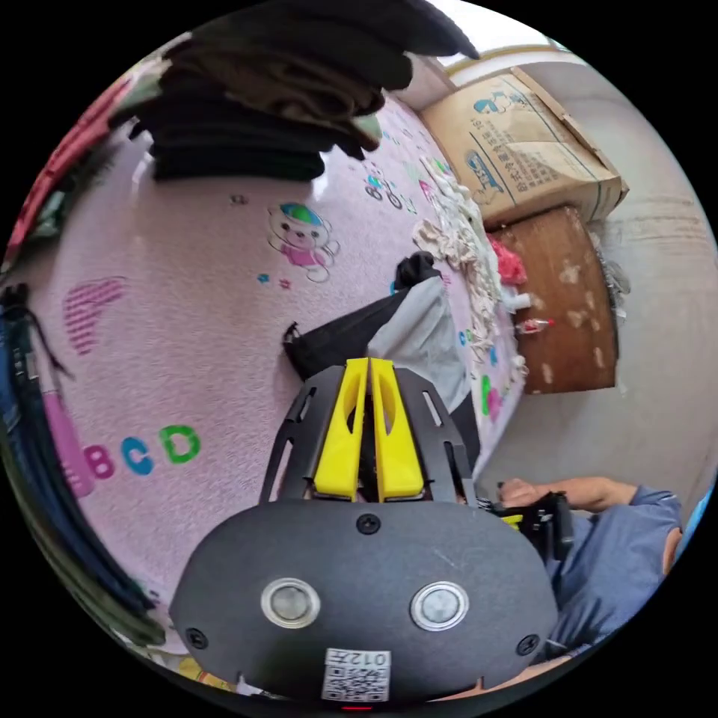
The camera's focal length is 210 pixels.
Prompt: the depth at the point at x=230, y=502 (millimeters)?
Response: Roughly 173 mm.

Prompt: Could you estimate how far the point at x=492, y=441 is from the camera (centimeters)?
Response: 63.4 cm from the camera.

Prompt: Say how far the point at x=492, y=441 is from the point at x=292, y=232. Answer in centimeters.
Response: 82.1 cm

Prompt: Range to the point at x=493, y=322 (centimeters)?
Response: That's 69.6 cm.

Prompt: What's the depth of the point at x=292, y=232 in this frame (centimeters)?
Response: About 25.8 cm.

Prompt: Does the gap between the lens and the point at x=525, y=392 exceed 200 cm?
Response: no

